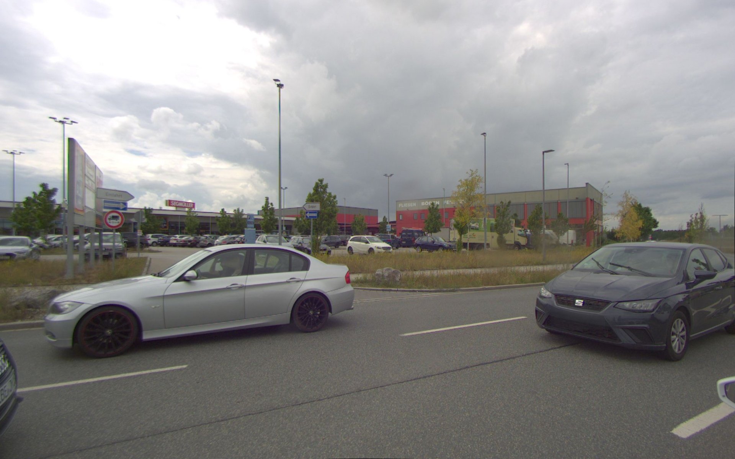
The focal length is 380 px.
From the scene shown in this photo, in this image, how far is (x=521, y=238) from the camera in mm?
40599

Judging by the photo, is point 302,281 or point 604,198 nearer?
point 302,281

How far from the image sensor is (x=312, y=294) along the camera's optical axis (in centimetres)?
620

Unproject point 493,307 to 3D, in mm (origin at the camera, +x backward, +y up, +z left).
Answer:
(-8214, -1570, -2689)

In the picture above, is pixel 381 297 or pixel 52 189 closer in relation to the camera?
pixel 381 297

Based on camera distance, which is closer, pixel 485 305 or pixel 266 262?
pixel 266 262

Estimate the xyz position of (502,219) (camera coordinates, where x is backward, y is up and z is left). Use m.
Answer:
(-34.66, 1.15, -12.16)

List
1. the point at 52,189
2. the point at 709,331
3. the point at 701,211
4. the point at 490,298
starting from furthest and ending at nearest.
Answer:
the point at 701,211
the point at 52,189
the point at 490,298
the point at 709,331

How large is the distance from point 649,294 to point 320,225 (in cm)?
2039

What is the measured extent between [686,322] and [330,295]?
497 cm

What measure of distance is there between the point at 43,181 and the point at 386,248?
31057mm

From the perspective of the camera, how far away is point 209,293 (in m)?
5.41

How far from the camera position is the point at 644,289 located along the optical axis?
15.4ft

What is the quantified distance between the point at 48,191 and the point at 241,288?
38827 millimetres

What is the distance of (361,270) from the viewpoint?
681cm

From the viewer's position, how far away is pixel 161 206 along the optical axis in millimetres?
70946

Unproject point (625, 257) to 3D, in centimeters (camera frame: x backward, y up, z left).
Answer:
(-646, -43, -438)

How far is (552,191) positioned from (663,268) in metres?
81.3

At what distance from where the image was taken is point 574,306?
5.04 m

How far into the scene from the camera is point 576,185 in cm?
7647

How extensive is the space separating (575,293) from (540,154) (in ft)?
72.0

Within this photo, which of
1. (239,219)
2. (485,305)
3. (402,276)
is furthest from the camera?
(239,219)

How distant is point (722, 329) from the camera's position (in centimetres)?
604
